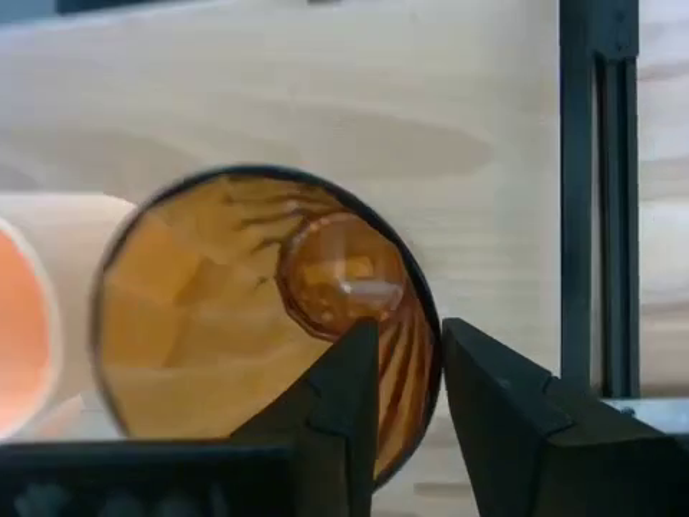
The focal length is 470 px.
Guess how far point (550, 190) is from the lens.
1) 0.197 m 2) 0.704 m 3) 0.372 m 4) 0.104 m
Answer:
1)
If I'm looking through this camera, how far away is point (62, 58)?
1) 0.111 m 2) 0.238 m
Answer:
2)
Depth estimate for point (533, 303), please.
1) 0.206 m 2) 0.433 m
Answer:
1)
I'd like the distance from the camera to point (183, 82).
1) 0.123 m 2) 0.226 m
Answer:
2)
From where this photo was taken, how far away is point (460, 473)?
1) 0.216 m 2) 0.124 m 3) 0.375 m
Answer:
3)
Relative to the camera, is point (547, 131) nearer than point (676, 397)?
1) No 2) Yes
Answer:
2)
